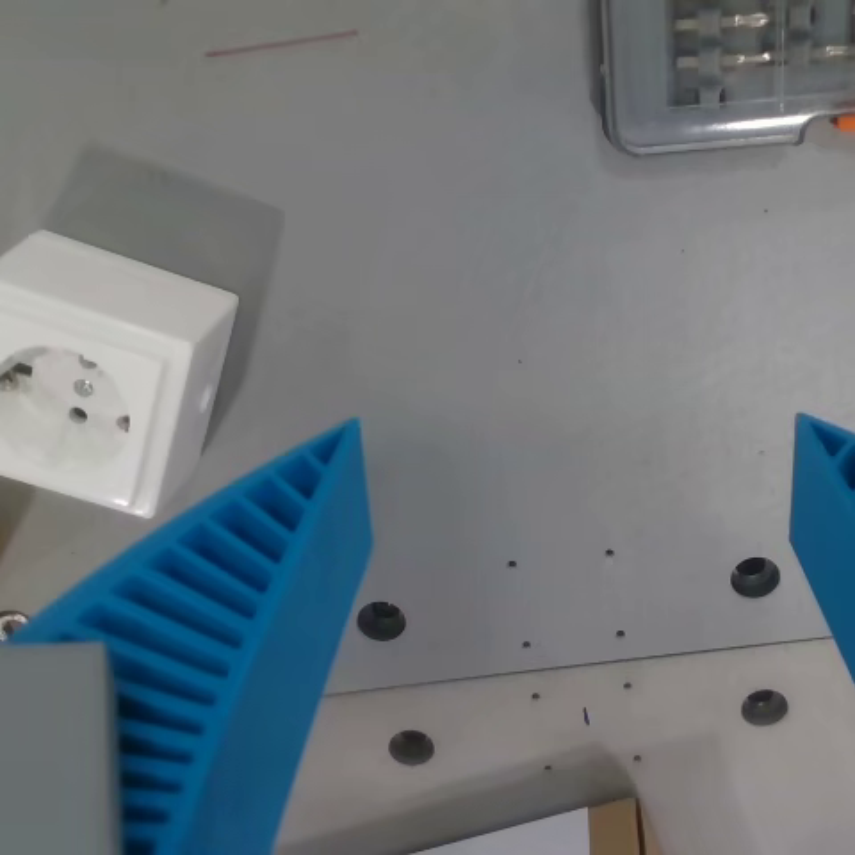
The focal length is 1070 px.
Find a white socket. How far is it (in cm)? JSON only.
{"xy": [113, 342], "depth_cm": 30.1}
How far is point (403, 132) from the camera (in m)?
0.325
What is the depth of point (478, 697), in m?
0.417
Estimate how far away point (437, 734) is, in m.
0.424
